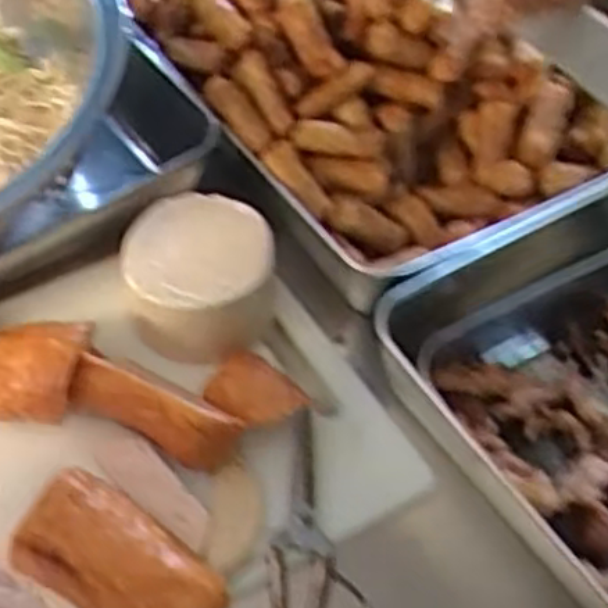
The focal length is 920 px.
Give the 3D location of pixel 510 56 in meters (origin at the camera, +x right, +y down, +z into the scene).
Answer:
(0.132, -0.160, 0.644)

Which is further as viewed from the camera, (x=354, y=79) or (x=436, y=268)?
(x=354, y=79)

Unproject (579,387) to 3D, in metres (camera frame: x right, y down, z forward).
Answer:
(0.167, 0.053, 0.587)

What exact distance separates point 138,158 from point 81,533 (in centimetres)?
33.7

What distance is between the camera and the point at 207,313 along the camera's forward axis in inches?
21.49

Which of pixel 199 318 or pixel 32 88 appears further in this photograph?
pixel 32 88

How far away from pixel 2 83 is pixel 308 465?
0.372 meters

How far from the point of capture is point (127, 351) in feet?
1.894

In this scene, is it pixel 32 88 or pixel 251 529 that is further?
pixel 32 88

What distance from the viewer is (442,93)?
2.155 feet

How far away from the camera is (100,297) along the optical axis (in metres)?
0.595

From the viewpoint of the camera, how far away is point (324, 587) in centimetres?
49.5

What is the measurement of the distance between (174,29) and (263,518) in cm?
36.9

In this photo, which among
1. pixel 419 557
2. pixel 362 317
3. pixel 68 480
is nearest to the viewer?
pixel 68 480

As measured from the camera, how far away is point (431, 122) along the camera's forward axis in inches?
26.45

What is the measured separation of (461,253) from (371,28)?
6.76 inches

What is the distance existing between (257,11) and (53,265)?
0.215 m

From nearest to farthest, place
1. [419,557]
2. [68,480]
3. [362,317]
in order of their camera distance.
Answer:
1. [68,480]
2. [419,557]
3. [362,317]

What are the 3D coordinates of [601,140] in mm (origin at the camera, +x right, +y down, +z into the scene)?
(197, -107, 661)

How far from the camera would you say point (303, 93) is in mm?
630

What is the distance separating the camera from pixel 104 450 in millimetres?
524

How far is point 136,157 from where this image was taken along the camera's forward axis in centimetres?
69.9

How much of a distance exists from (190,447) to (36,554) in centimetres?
10.3
